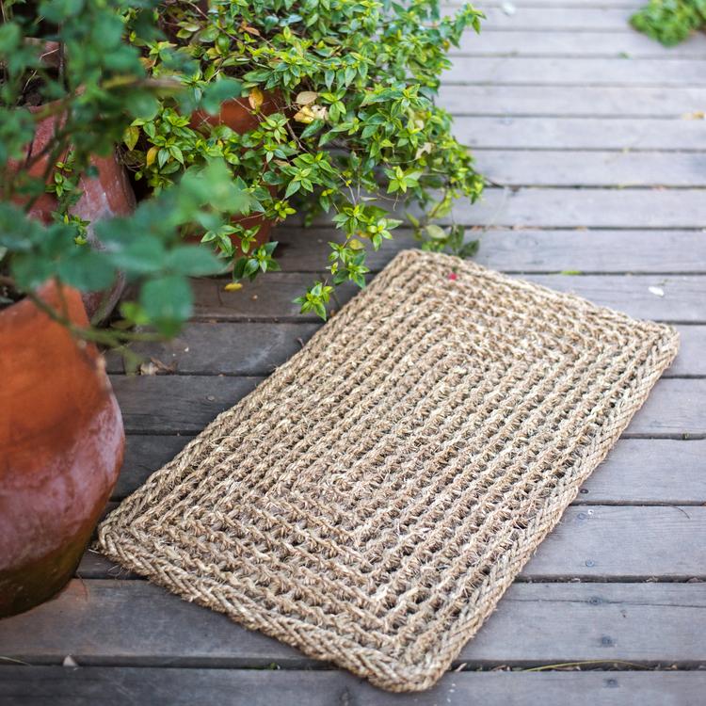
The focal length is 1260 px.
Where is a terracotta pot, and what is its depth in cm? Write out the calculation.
Pixel: (89, 205)
Endpoints: (50, 104), (120, 296)
Apparent span = √((120 − 50)² + (296 − 104)²) = 204 px
Physical span ≈ 29.1 cm
Depth = focal length × physical span / apparent span = 1260 × 29.1 / 204 = 179.7 cm
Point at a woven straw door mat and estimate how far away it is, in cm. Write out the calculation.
Pixel: (395, 467)
Endpoints: (179, 594), (664, 326)
Apparent span = √((664 − 179)² + (594 − 326)²) = 554 px
Physical span ≈ 75.6 cm
Depth = focal length × physical span / apparent span = 1260 × 75.6 / 554 = 171.9 cm
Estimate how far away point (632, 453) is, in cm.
179.1
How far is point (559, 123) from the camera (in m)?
2.480
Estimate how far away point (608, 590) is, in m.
1.623
